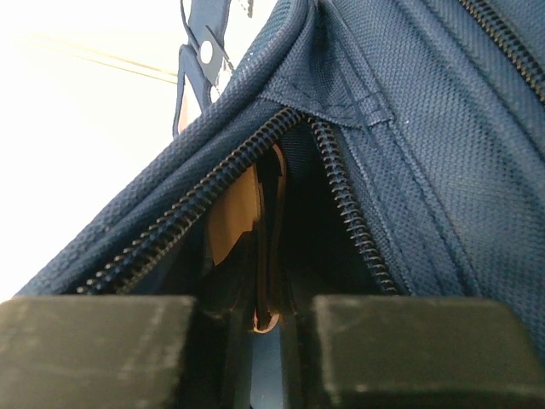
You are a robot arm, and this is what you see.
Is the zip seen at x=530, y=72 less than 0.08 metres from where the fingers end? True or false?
false
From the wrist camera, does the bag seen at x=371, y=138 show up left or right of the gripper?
right
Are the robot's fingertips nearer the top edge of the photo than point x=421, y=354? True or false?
true
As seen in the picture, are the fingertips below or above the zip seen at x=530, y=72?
below
